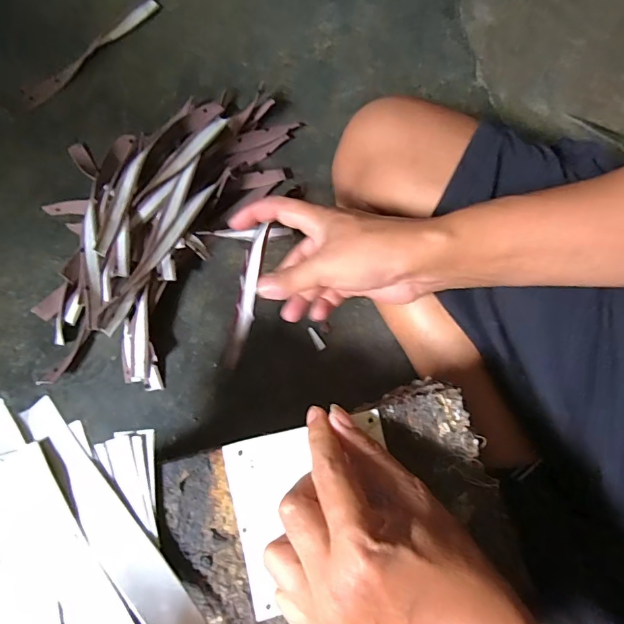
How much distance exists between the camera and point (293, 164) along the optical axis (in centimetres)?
53.1

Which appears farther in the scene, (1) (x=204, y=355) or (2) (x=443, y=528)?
(1) (x=204, y=355)

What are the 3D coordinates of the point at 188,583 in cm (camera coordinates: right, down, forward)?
(-7.4, 16.2, 25.4)

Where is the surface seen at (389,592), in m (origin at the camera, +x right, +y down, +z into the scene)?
(0.036, 0.130, 0.202)

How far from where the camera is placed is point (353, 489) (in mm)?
228

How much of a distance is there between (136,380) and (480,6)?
2.160 feet

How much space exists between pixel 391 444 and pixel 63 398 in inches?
13.61

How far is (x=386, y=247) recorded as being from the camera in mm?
304

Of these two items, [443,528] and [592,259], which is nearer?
[443,528]

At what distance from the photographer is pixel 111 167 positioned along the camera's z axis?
479mm

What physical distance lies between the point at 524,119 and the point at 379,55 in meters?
0.20

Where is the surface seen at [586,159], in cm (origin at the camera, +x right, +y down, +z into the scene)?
(23.4, -12.9, 39.0)

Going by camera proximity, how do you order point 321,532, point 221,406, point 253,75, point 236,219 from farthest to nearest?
1. point 253,75
2. point 221,406
3. point 236,219
4. point 321,532

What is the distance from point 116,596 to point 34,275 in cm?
36.9

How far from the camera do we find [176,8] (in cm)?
59.0

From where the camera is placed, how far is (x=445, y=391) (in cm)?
29.4

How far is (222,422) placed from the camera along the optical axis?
1.439 ft

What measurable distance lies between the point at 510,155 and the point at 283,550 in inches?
13.51

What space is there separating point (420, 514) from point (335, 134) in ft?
1.49

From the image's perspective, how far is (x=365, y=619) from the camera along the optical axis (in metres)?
0.21

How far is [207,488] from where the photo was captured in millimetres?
268

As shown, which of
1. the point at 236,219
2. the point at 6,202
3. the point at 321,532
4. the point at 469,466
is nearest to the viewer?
the point at 321,532

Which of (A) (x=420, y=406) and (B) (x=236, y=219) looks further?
(B) (x=236, y=219)
